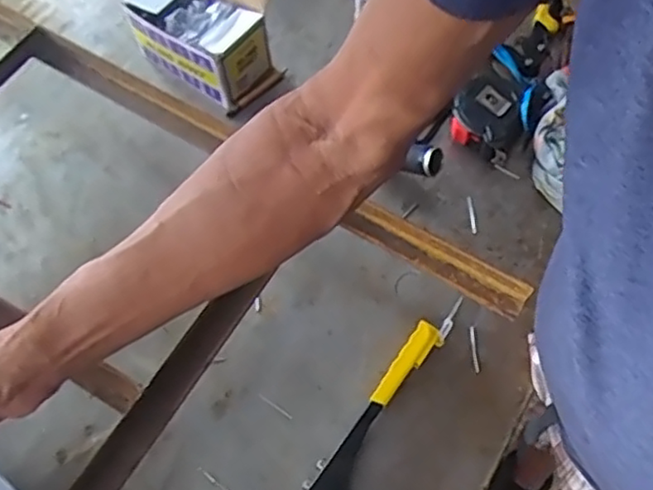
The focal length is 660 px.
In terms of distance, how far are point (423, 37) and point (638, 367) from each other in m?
0.21

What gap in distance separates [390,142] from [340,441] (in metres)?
0.29

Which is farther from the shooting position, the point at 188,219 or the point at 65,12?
the point at 65,12

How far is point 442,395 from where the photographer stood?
1.925 feet

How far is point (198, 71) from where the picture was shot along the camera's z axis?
718 mm

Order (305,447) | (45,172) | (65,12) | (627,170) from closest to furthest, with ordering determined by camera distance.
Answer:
1. (627,170)
2. (305,447)
3. (45,172)
4. (65,12)

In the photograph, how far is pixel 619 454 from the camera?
36.3cm

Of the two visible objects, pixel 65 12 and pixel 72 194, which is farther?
pixel 65 12

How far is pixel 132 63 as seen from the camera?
0.77 m

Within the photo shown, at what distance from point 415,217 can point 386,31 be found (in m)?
0.35

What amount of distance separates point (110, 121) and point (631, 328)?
2.040 ft

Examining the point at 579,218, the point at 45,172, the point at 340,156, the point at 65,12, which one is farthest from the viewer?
the point at 65,12

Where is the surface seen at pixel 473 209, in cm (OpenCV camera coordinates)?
(15.4, -3.6, 67.5)

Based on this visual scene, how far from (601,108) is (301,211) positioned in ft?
0.61

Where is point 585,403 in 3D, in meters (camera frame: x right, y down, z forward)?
(0.152, 0.093, 0.371)

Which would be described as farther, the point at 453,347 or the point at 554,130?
the point at 554,130

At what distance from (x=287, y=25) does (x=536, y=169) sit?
1.124 feet

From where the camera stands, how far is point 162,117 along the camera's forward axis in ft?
2.19

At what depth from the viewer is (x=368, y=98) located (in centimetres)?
37.4

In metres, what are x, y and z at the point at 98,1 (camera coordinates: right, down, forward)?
(-0.275, -0.295, 0.835)

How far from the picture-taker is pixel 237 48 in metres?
0.69

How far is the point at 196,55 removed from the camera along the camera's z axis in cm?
69.6

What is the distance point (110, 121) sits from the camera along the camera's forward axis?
0.77 metres
